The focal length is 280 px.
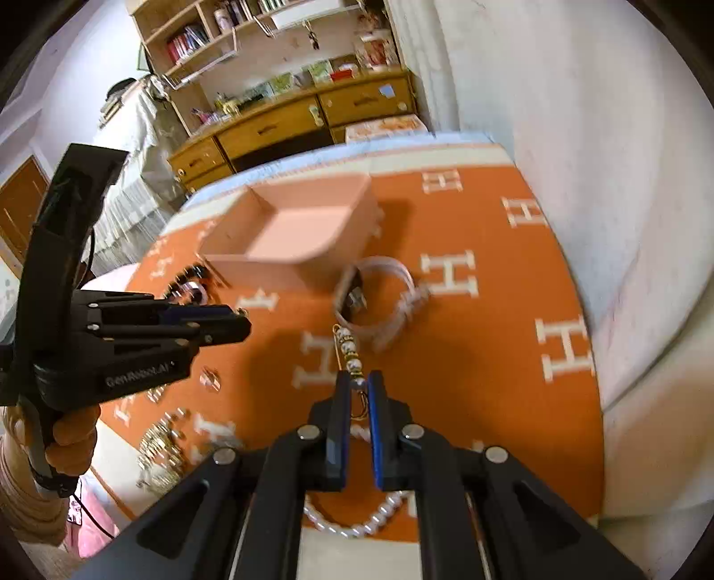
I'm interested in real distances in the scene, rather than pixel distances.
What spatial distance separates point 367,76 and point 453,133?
65.3 centimetres

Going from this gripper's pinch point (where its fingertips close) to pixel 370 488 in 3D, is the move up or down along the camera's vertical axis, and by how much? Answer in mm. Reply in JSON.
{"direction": "down", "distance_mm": 71}

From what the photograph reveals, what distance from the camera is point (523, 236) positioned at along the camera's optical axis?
0.702 feet

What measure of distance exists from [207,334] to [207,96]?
5.993 feet

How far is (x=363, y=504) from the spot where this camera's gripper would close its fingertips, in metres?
0.08

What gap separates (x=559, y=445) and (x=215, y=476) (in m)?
0.18

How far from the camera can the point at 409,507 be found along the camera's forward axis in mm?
124

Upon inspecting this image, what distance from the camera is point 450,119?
1.823 feet

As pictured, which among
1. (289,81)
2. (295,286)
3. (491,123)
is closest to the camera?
(295,286)

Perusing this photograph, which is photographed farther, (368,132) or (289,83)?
(289,83)

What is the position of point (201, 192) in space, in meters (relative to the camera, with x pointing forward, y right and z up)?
(0.542, -0.381, 0.281)

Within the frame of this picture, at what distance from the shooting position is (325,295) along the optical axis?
0.766ft

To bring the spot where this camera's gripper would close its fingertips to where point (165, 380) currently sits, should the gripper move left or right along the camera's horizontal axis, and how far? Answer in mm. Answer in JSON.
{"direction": "left", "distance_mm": 87}

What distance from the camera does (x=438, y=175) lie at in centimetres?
30.3

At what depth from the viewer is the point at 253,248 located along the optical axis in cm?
30.6

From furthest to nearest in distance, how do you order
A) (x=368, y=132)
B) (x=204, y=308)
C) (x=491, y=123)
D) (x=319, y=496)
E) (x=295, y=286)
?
(x=368, y=132), (x=491, y=123), (x=295, y=286), (x=204, y=308), (x=319, y=496)

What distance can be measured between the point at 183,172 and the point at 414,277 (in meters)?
1.42

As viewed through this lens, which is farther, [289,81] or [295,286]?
[289,81]

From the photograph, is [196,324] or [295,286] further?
[295,286]

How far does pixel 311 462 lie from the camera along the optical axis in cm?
6.7

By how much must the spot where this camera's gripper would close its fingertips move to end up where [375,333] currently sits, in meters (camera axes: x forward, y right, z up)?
(0.054, 0.010, 0.019)

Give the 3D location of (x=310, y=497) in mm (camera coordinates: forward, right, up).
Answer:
(139, -30, -119)

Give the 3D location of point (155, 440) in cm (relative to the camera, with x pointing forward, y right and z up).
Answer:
(18.5, -19.4, -12.7)

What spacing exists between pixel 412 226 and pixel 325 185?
0.344ft

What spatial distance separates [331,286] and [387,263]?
0.170 feet

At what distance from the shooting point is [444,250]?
228mm

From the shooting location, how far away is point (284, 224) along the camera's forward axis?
1.043 ft
